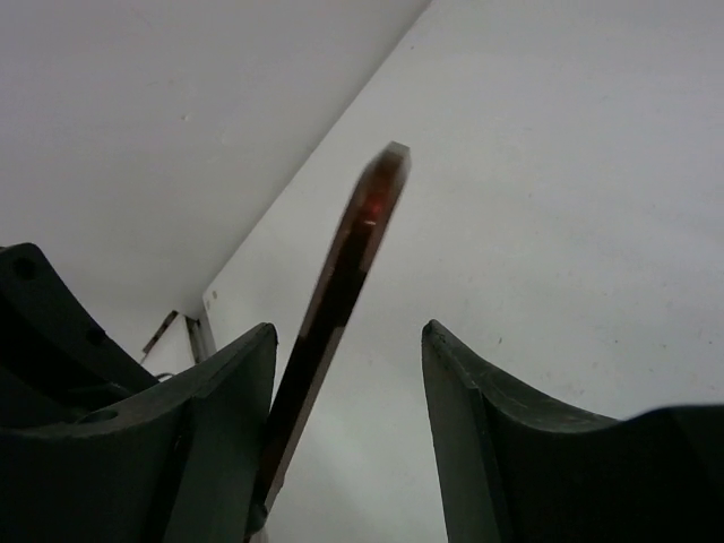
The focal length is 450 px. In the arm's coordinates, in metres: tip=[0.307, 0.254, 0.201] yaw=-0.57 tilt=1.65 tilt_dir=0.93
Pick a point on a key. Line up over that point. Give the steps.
Key: at (339, 300)
Going straight down, the gripper lands at: (562, 485)
Error right in the picture ≈ 0.021 m (measured in the arm's xy plane; from this camera angle, the point appears left of the landing spot)
Error up in the picture ≈ -0.018 m (measured in the arm's xy plane; from this camera angle, the point appears above the landing spot)
Picture right, in the arm's axes = (cos(yaw), sin(yaw)) = (cos(-0.57), sin(-0.57)) = (0.842, -0.540)
Picture up, in the arm's axes = (-sin(yaw), cos(yaw)) = (0.540, 0.842)
Move = error right * picture right + error up * picture up = 0.021 * (0.842, -0.540) + (-0.018) * (0.540, 0.842) = (0.008, -0.026) m
Target = tip + move = (0.307, 0.254) + (0.008, -0.026) = (0.315, 0.228) m
Length of the move = sqrt(0.008^2 + (-0.026)^2) = 0.027 m
Already lined up (within 0.02 m)? 0.027 >= 0.02, so no
